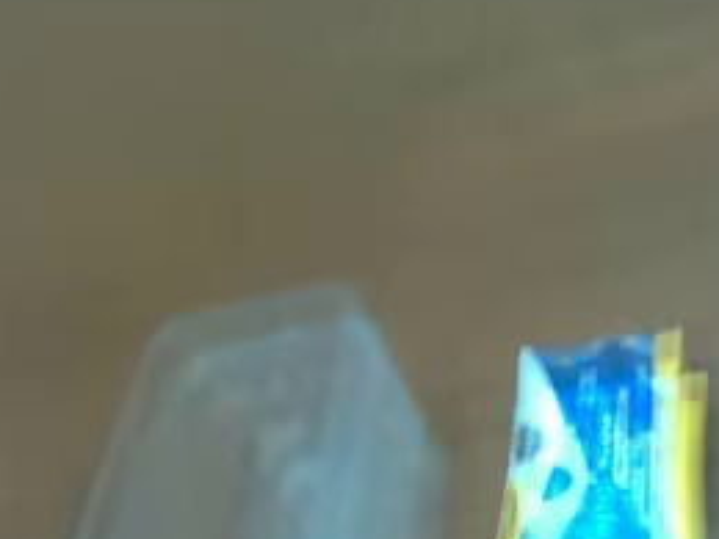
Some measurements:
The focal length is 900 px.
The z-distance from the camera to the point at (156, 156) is 79 cm.
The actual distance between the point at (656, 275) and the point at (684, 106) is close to 13 cm.
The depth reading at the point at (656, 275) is 47 cm.
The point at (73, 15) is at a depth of 69 cm.
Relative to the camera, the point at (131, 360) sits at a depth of 66 cm.
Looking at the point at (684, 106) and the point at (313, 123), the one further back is the point at (313, 123).
